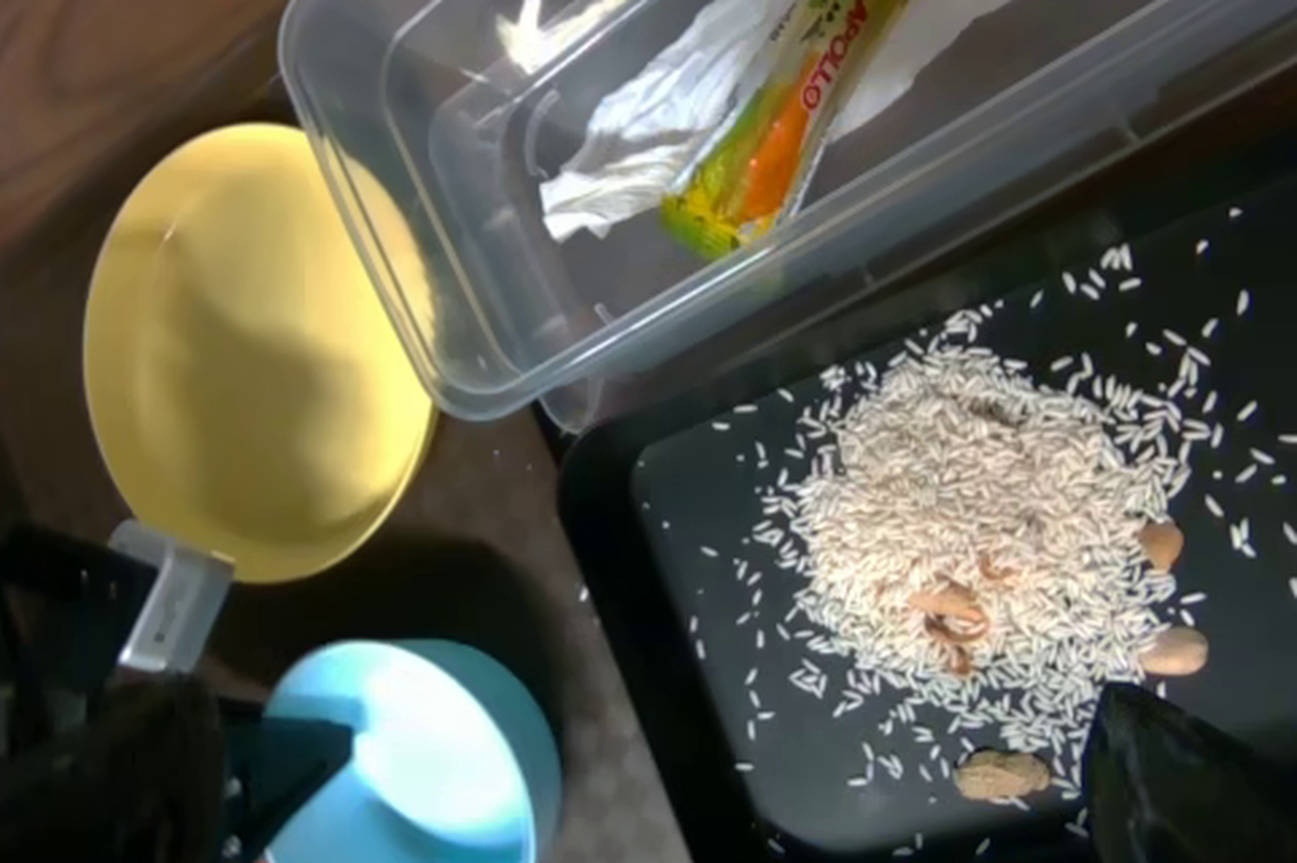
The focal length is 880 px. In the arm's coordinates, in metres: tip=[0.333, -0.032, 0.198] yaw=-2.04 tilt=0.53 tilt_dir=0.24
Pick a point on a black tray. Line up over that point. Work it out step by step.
Black tray: pixel (659, 470)
Going straight down, the gripper lands at: (869, 524)
Gap right in the picture: about -0.073 m
Gap up in the picture: about 0.014 m
Picture right, in the arm's axes = (cos(yaw), sin(yaw)) = (cos(-2.04), sin(-2.04)) = (-0.452, -0.892)
Picture up, in the arm's axes = (-sin(yaw), cos(yaw)) = (0.892, -0.452)
Move = gap right * picture right + gap up * picture up = -0.073 * (-0.452, -0.892) + 0.014 * (0.892, -0.452) = (0.045, 0.059) m
Target = tip + move = (0.333, -0.032) + (0.045, 0.059) = (0.378, 0.027) m
Distance to move = sqrt(0.045^2 + 0.059^2) = 0.074 m
Lined up to begin with (within 0.02 m)? 0.074 >= 0.02, so no
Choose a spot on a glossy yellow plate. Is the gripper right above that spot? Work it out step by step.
Glossy yellow plate: pixel (257, 400)
Going straight down, the gripper lands at: (869, 524)
Gap right in the picture: about -0.255 m
Gap up in the picture: about 0.040 m
Picture right, in the arm's axes = (cos(yaw), sin(yaw)) = (cos(-2.04), sin(-2.04)) = (-0.452, -0.892)
Picture up, in the arm's axes = (-sin(yaw), cos(yaw)) = (0.892, -0.452)
Move = gap right * picture right + gap up * picture up = -0.255 * (-0.452, -0.892) + 0.040 * (0.892, -0.452) = (0.151, 0.209) m
Target = tip + move = (0.333, -0.032) + (0.151, 0.209) = (0.484, 0.177) m
Distance to move = sqrt(0.151^2 + 0.209^2) = 0.258 m
Lined up (within 0.02 m)? 0.258 >= 0.02, so no
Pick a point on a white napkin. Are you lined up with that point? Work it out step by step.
White napkin: pixel (659, 114)
Going straight down, the gripper lands at: (869, 524)
Gap right in the picture: about -0.066 m
Gap up in the picture: about 0.132 m
Picture right, in the arm's axes = (cos(yaw), sin(yaw)) = (cos(-2.04), sin(-2.04)) = (-0.452, -0.892)
Picture up, in the arm's axes = (-sin(yaw), cos(yaw)) = (0.892, -0.452)
Move = gap right * picture right + gap up * picture up = -0.066 * (-0.452, -0.892) + 0.132 * (0.892, -0.452) = (0.148, -0.001) m
Target = tip + move = (0.333, -0.032) + (0.148, -0.001) = (0.481, -0.033) m
Distance to move = sqrt(0.148^2 + (-0.001)^2) = 0.148 m
Lined up (within 0.02 m)? 0.148 >= 0.02, so no
